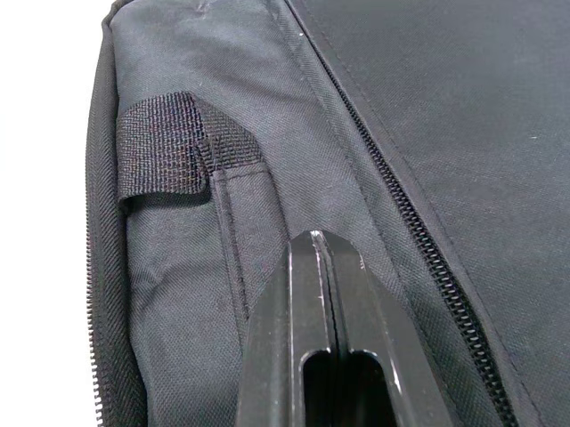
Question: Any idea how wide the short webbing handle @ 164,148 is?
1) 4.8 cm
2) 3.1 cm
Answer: 1)

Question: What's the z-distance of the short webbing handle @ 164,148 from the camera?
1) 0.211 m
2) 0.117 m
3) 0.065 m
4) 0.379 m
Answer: 2)

